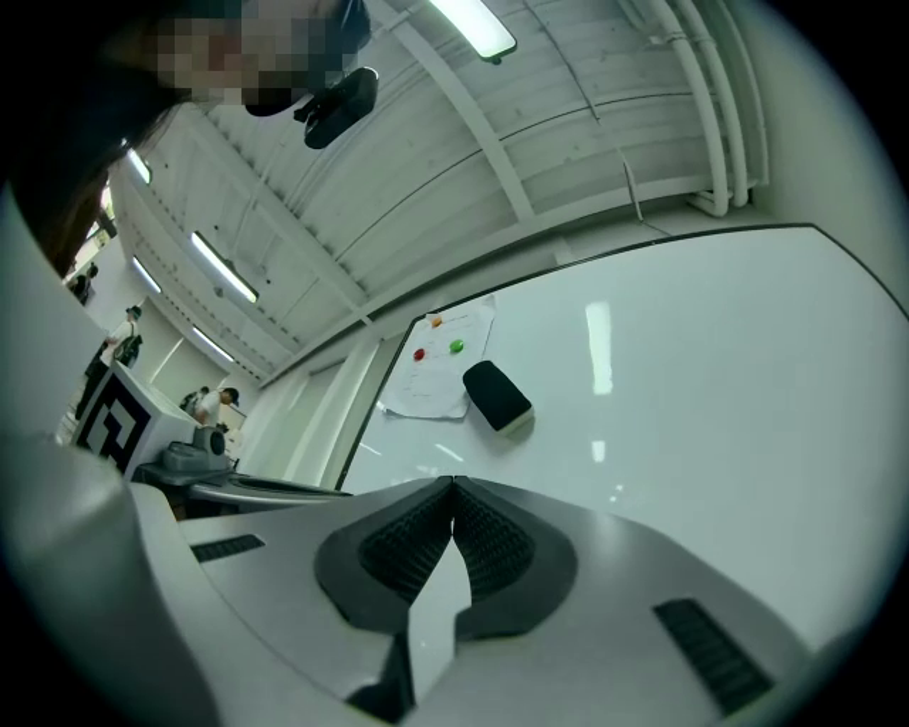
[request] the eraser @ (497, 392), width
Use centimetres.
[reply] 5.4 centimetres
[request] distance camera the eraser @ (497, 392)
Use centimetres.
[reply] 25.9 centimetres
